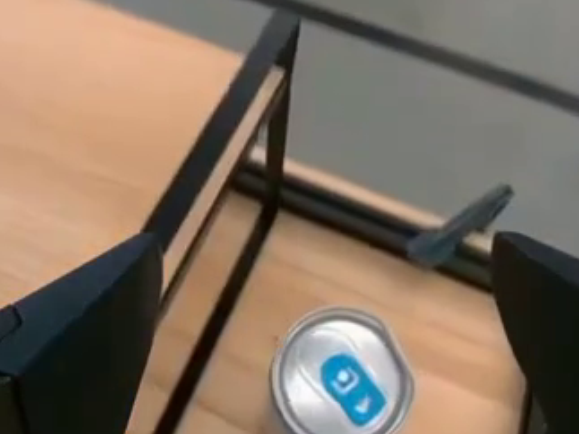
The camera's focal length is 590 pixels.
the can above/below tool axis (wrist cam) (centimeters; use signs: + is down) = 9.4
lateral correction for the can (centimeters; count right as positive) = 1.2
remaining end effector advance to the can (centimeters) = 7.8
